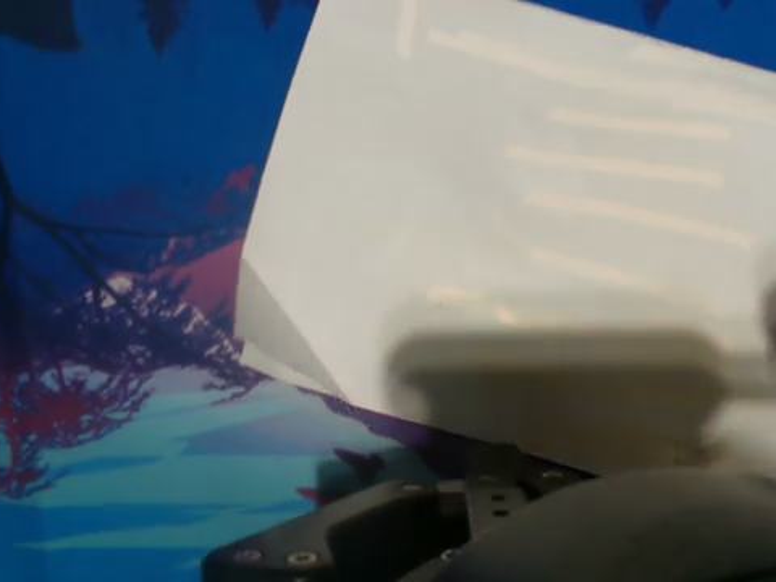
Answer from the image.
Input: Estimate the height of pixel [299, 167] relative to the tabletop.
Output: 0.032m
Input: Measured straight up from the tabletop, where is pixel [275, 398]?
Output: 0.000m
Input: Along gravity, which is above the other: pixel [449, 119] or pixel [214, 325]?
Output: pixel [449, 119]
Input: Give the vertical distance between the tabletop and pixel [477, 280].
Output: 0.034m
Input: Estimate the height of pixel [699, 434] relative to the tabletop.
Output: 0.035m
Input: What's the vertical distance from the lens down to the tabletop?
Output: 0.263m
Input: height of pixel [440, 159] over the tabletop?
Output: 0.028m
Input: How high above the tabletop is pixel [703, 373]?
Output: 0.031m
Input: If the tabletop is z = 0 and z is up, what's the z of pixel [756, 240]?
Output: 0.022m
